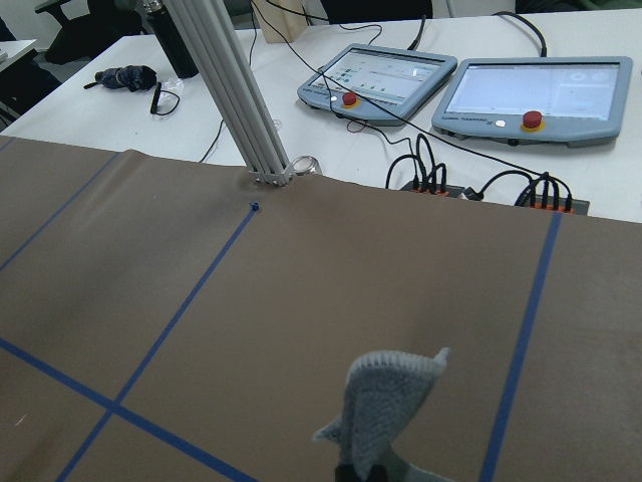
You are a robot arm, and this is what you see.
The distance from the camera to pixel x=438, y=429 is 17 inches.
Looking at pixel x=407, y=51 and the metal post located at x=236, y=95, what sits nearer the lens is the metal post located at x=236, y=95.
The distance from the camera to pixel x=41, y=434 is 21 inches.
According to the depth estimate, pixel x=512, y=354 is 18 inches from the camera.
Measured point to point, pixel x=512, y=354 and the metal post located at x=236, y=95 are 18 inches apart.
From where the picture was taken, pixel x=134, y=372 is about 22 inches away.
